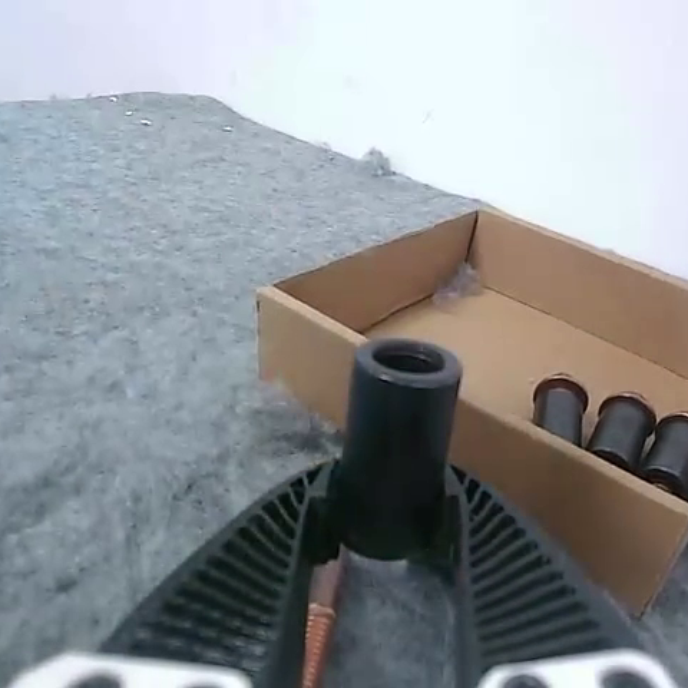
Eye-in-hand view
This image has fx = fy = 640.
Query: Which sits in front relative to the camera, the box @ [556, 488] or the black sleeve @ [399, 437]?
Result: black sleeve
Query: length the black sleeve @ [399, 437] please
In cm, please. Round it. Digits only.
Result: 4
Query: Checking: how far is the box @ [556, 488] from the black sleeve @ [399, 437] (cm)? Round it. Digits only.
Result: 9
